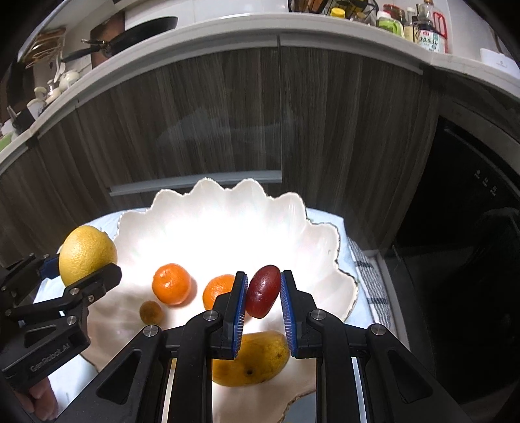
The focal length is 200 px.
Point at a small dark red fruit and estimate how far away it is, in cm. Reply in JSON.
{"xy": [262, 290], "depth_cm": 10.9}
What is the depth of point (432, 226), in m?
0.397
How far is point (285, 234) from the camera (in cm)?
22.5
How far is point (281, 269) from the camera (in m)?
0.220
